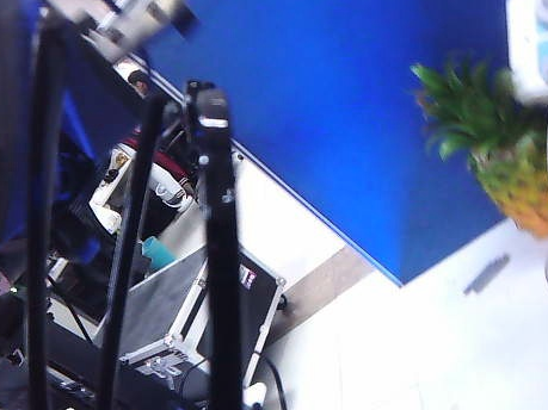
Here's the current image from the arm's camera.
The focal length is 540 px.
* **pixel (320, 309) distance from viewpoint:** 238.3 centimeters.
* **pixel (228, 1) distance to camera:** 51.4 centimeters.
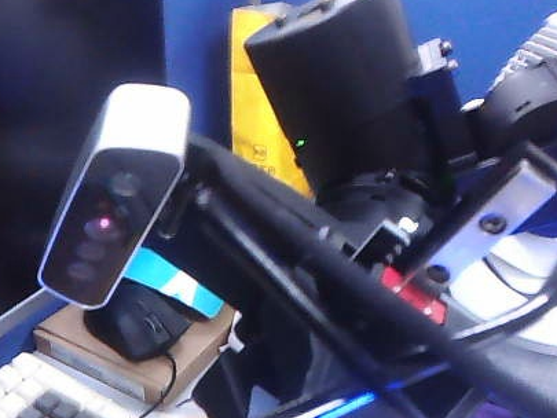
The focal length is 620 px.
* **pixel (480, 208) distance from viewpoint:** 15.2 centimeters.
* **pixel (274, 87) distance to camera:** 23.3 centimeters.
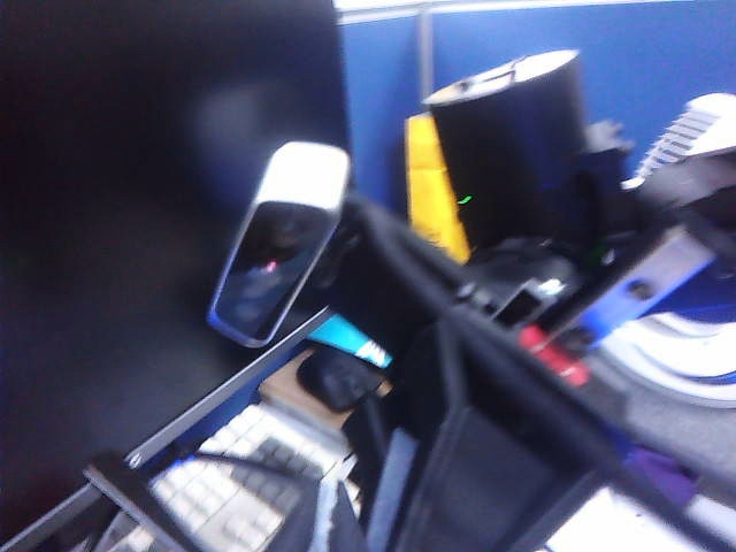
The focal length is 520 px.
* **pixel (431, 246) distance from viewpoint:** 16.7 centimeters.
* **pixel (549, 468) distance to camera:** 13.8 centimeters.
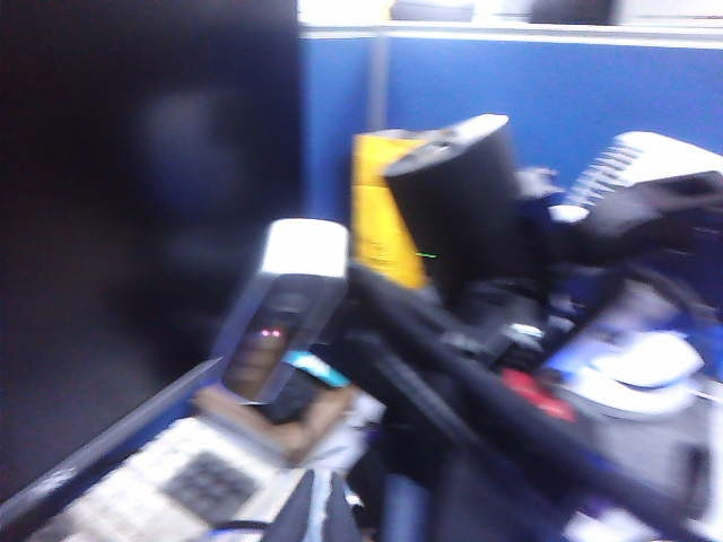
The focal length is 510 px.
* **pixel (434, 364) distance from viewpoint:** 15.8 centimeters.
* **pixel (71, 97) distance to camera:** 28.9 centimeters.
